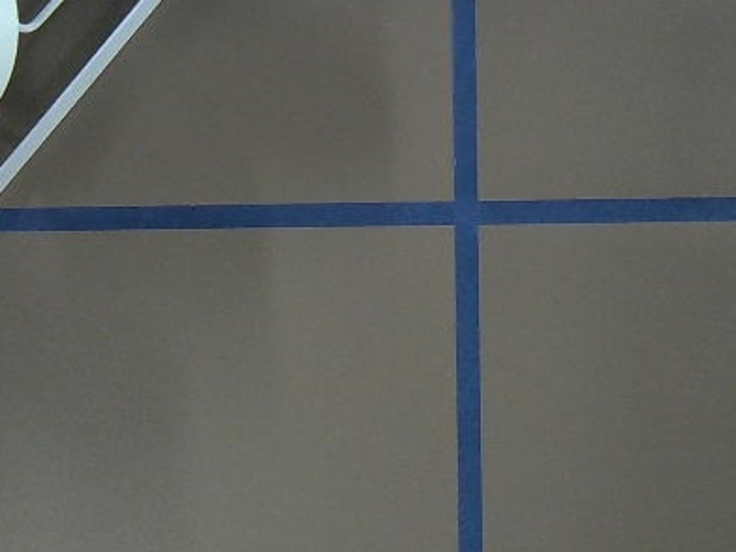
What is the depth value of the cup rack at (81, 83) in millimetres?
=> 359
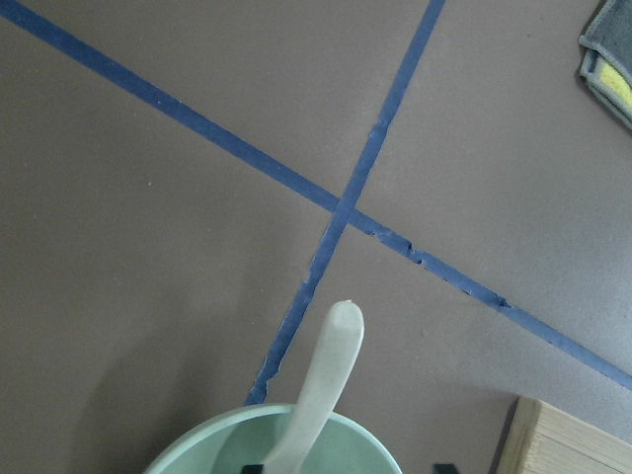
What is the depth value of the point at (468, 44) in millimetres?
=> 309
